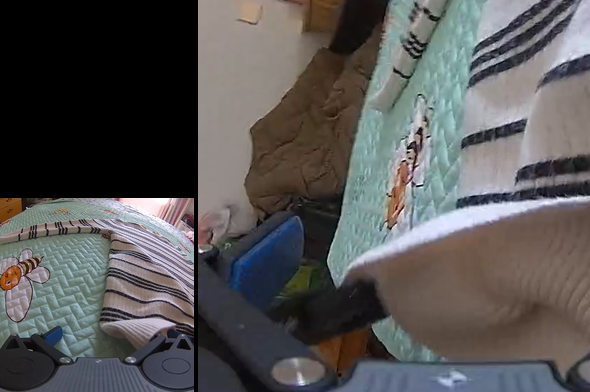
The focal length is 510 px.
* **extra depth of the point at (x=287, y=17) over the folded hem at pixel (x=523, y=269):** 186 cm
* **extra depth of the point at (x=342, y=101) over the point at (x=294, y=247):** 135 cm
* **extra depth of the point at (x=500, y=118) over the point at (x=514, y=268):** 10 cm
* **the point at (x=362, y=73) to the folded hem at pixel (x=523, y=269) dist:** 137 cm
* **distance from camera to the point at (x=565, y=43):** 18 cm
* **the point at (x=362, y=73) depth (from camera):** 146 cm
